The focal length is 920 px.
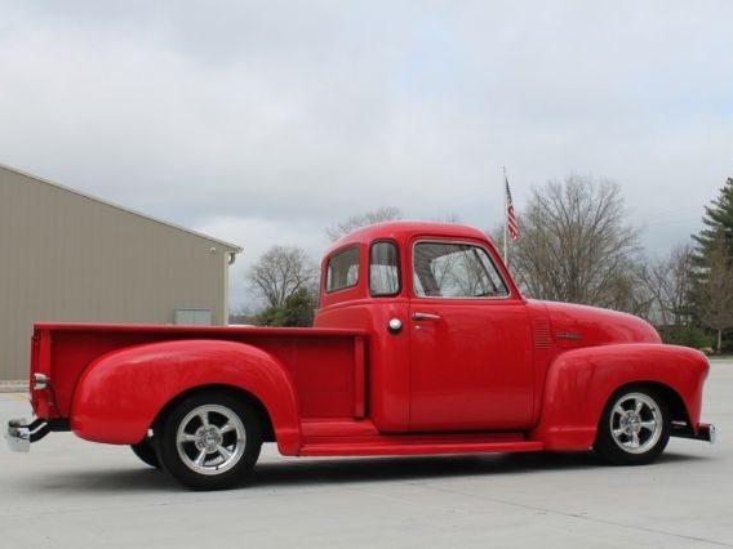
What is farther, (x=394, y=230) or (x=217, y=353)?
(x=394, y=230)

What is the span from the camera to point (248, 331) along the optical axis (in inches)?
290

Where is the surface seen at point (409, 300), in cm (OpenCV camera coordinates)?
(37, 23, 795)

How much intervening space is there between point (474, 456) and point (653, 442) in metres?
1.96

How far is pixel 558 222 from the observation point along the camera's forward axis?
6196cm

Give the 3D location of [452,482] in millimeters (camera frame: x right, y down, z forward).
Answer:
(718, 1744, 7673)

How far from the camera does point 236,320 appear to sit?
79.1 metres

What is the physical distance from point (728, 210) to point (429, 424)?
241ft

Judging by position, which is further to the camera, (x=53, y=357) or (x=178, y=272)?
(x=178, y=272)

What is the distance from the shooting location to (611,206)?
62.8 m

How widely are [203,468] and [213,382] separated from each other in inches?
27.4

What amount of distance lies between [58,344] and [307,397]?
2022 mm

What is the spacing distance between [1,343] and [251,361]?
85.7ft

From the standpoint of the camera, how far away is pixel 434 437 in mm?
7953

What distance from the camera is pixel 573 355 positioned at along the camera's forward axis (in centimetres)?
831

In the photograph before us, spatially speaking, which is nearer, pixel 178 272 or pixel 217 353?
pixel 217 353

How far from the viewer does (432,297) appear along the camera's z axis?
26.5 feet

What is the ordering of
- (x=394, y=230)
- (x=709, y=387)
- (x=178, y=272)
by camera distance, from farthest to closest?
1. (x=178, y=272)
2. (x=709, y=387)
3. (x=394, y=230)

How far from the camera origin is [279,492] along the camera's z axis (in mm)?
7152

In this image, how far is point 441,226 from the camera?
27.9ft

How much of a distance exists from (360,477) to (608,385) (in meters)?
2.39

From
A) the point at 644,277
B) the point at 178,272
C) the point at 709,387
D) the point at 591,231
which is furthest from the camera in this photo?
the point at 644,277

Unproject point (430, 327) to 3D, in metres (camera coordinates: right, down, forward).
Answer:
(0.55, 0.46, 7.92)
